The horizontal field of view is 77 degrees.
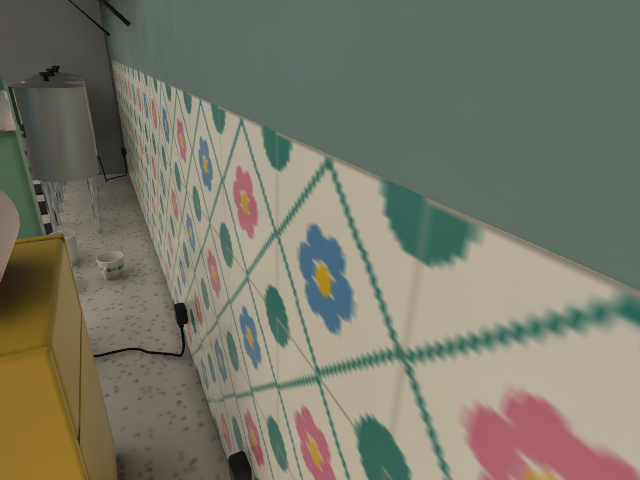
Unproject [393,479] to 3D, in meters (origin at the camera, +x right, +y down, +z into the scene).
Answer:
(0.038, 0.123, 0.206)

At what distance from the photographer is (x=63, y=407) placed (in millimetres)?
348

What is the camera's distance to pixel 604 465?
0.351ft

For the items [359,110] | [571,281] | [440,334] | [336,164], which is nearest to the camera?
[571,281]

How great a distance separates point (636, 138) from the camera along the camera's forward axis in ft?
0.292

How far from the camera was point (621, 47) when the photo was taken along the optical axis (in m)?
0.089

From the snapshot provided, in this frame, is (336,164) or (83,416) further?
(83,416)

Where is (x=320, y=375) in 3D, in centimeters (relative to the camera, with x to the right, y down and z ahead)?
(0.0, 9.1, 27.0)

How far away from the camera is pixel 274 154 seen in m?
0.280

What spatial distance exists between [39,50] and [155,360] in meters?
1.847

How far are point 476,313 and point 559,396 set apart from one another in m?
0.034

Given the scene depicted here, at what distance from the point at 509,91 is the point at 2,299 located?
1.531 feet

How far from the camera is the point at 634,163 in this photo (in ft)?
0.296

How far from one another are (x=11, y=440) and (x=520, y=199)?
42.4 centimetres

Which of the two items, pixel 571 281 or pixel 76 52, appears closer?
pixel 571 281

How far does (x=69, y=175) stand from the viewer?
1397 millimetres

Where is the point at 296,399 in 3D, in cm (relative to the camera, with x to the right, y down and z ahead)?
(-1.9, 12.8, 32.2)

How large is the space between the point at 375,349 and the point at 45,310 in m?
0.336

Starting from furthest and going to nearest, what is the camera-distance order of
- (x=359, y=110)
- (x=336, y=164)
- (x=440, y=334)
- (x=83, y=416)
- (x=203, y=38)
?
1. (x=83, y=416)
2. (x=203, y=38)
3. (x=336, y=164)
4. (x=359, y=110)
5. (x=440, y=334)

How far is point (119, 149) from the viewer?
89.17 inches

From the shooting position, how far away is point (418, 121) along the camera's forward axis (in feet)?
0.489

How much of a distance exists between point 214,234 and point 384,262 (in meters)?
0.356

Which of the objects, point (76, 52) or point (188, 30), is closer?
point (188, 30)
